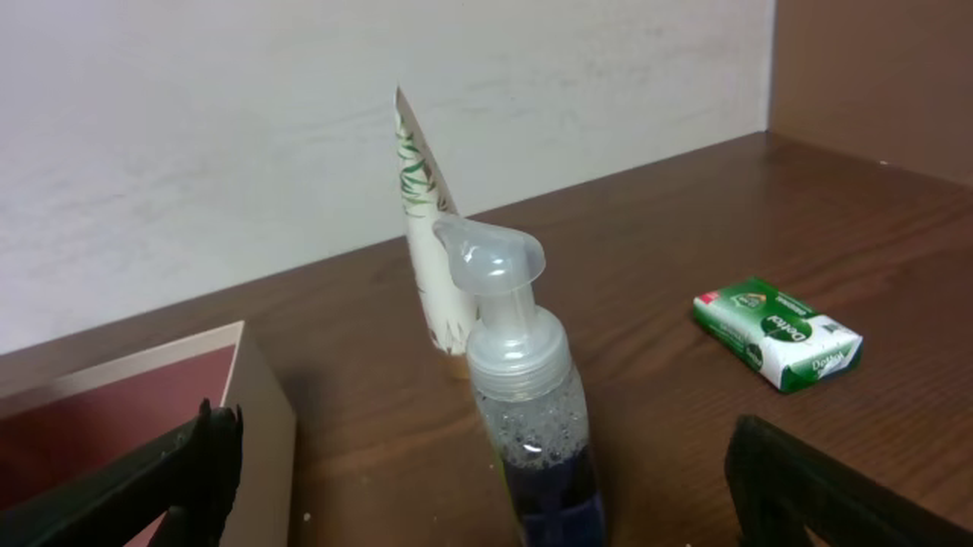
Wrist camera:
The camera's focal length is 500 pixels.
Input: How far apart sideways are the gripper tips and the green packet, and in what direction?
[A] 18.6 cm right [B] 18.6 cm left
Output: A
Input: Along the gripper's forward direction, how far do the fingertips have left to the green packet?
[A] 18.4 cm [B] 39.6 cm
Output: A
